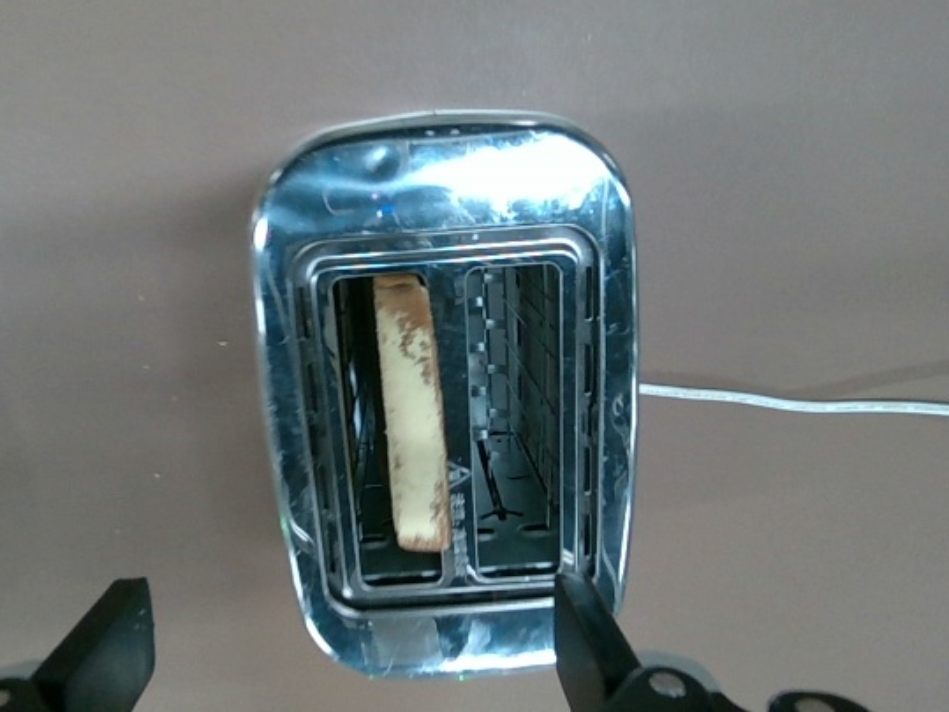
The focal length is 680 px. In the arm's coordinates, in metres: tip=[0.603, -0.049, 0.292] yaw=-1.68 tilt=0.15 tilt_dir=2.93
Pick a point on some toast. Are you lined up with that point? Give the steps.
Toast: at (412, 436)
Spot straight below the gripper: (375, 386)
Gap right in the picture ≈ 0.016 m
Gap up in the picture ≈ -0.011 m
Picture right, in the arm's axes = (cos(yaw), sin(yaw)) = (cos(-1.68), sin(-1.68)) = (-0.109, -0.994)
Picture up, in the arm's axes = (-sin(yaw), cos(yaw)) = (0.994, -0.109)
Move = gap right × picture right + gap up × picture up = 0.016 × (-0.109, -0.994) + (-0.011) × (0.994, -0.109) = (-0.013, -0.015) m
Goal = tip + move = (0.603, -0.049) + (-0.013, -0.015) = (0.590, -0.064) m
Length of the move = √((-0.013)² + (-0.015)²) = 0.01985 m
Lined up (within 0.02 m)? 0.01985 < 0.02, so yes
